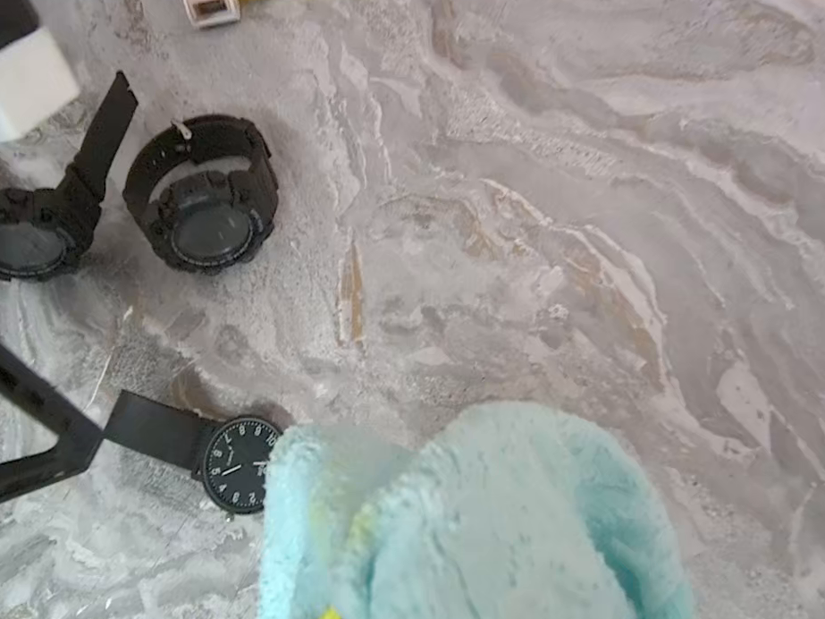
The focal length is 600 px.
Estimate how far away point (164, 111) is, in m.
0.345
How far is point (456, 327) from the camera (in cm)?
29.1
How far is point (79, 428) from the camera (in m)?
0.182
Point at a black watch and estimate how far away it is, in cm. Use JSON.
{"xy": [208, 218], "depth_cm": 27.8}
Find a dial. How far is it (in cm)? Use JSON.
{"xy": [238, 450], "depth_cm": 26.9}
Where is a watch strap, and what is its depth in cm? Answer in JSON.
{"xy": [148, 428], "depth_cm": 25.7}
